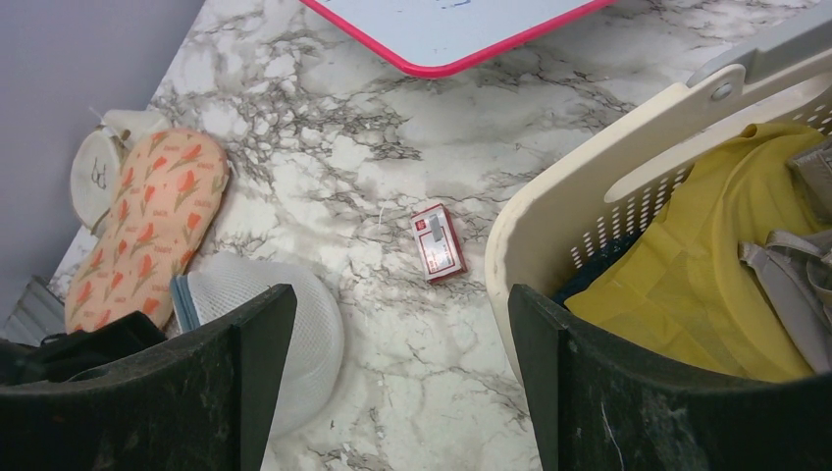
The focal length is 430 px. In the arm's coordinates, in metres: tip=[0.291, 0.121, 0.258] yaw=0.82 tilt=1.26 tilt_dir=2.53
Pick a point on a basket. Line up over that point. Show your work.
Basket: pixel (594, 200)
Where the gripper would land: (524, 351)
Offset right in the picture ~ 0.069 m
Offset up in the picture ~ 0.062 m
Picture right, in the arm's axes = (cos(yaw), sin(yaw)) = (cos(0.82), sin(0.82)) = (0.682, 0.731)
Picture up, in the arm's axes = (-sin(yaw), cos(yaw)) = (-0.731, 0.682)
Move = offset right * picture right + offset up * picture up = 0.069 * (0.682, 0.731) + 0.062 * (-0.731, 0.682) = (0.002, 0.093) m
New position = tip + move = (0.291, 0.121) + (0.002, 0.093) = (0.293, 0.214) m
Length of the move = sqrt(0.002**2 + 0.093**2) = 0.093 m
Already lined up (within 0.02 m)? 0.093 >= 0.02, so no
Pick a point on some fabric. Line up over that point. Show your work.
Fabric: pixel (677, 298)
Where the gripper would land: (524, 351)
Offset right in the picture ~ 0.100 m
Offset up in the picture ~ 0.009 m
Picture right, in the arm's axes = (cos(yaw), sin(yaw)) = (cos(0.82), sin(0.82)) = (0.682, 0.731)
Picture up, in the arm's axes = (-sin(yaw), cos(yaw)) = (-0.731, 0.682)
Move = offset right * picture right + offset up * picture up = 0.100 * (0.682, 0.731) + 0.009 * (-0.731, 0.682) = (0.062, 0.079) m
New position = tip + move = (0.291, 0.121) + (0.062, 0.079) = (0.353, 0.200) m
Length of the move = sqrt(0.062**2 + 0.079**2) = 0.100 m
Already lined up (within 0.02 m)? 0.100 >= 0.02, so no
